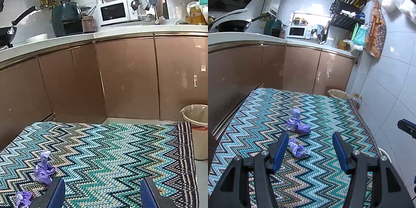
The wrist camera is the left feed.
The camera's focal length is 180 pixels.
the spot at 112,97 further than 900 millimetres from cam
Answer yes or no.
yes

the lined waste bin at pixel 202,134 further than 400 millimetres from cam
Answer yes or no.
yes

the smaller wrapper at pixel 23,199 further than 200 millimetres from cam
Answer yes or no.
yes

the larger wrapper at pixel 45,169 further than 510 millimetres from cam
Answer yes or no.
no

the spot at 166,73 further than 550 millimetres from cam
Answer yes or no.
yes

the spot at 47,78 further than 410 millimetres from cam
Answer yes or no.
yes

